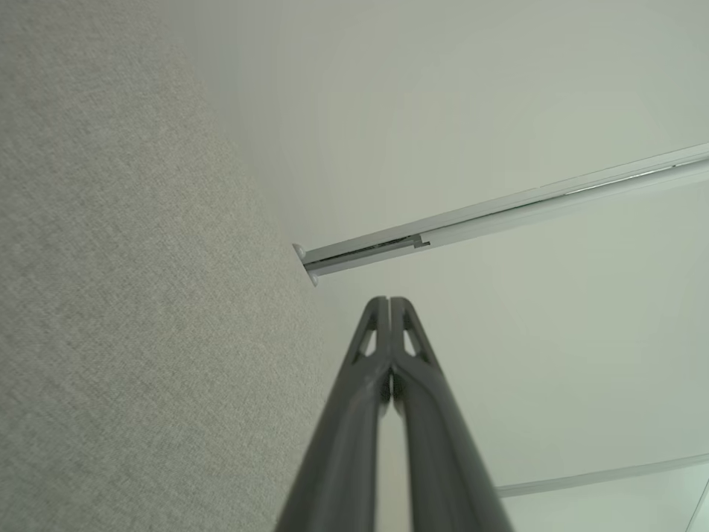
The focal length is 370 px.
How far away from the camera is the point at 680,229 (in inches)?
26.92

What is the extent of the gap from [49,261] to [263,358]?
160 mm

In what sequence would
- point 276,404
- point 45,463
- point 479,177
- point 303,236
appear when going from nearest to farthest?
point 45,463
point 276,404
point 479,177
point 303,236

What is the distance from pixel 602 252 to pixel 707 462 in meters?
1.016

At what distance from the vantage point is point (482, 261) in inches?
30.40

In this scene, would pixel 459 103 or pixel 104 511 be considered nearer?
pixel 104 511

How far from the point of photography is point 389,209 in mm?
737

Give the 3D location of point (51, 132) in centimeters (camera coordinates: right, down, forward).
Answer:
(-14.4, -6.4, 18.6)

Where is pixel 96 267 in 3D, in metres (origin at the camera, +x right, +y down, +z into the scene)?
(-0.123, 0.001, 0.187)

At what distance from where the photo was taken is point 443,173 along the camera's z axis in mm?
690

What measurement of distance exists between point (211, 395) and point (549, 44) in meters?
0.690

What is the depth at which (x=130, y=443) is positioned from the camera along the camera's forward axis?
17.5 cm

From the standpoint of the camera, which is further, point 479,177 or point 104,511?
point 479,177

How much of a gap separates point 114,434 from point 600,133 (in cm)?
78.6

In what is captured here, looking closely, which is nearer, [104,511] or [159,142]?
[104,511]

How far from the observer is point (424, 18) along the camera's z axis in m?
0.572

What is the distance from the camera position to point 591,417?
981 mm

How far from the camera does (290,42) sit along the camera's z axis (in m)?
0.611

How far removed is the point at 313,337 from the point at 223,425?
0.597 feet

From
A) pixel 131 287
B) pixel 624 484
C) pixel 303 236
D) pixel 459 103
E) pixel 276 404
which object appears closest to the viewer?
pixel 131 287

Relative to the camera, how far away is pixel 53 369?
0.509 ft

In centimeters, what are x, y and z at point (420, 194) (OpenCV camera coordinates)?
(13.1, -14.1, 71.6)

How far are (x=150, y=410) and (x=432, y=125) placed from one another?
2.012 feet
